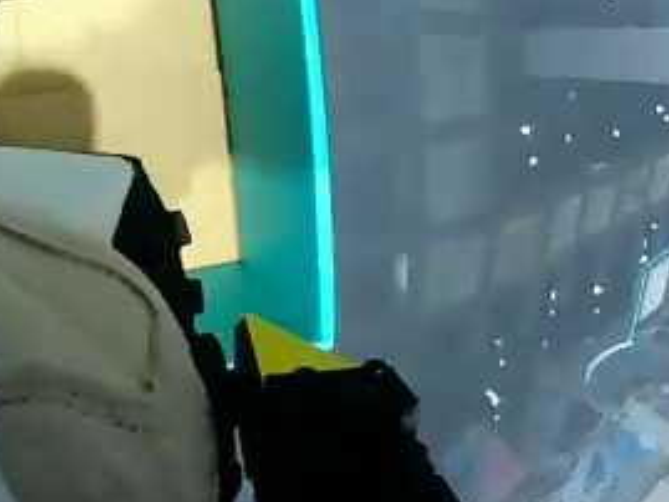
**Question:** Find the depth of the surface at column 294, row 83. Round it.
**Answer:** The camera is 25 centimeters from the surface at column 294, row 83.

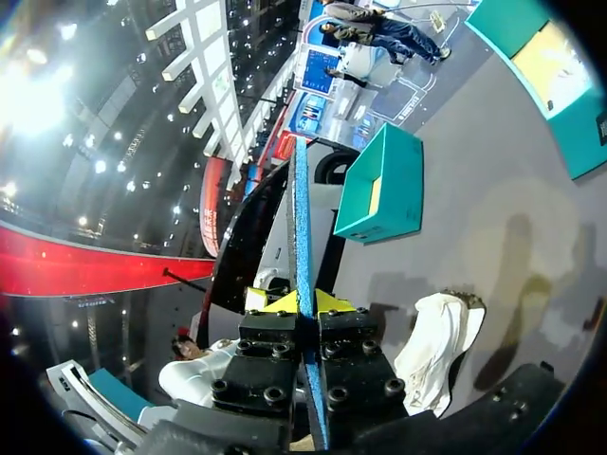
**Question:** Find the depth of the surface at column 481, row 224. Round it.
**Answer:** The camera is 27 centimeters from the surface at column 481, row 224.

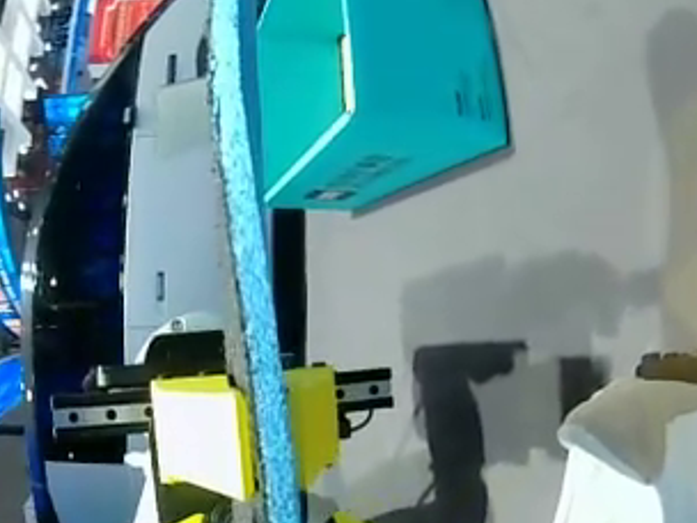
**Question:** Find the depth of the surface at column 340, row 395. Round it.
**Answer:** The camera is 18 centimeters from the surface at column 340, row 395.

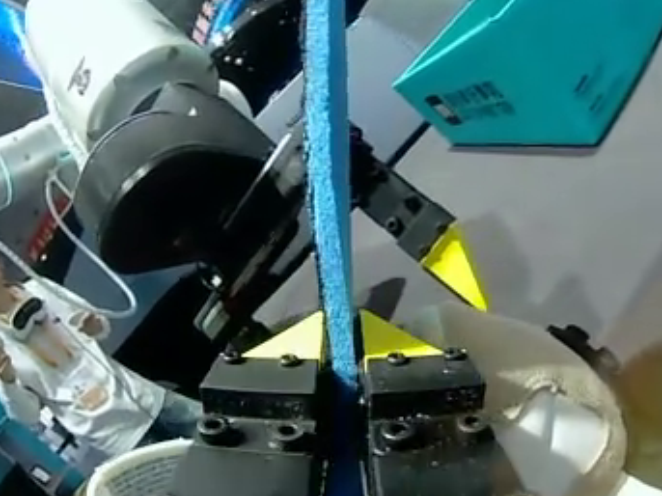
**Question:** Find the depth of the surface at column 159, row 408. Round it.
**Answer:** The camera is 131 centimeters from the surface at column 159, row 408.

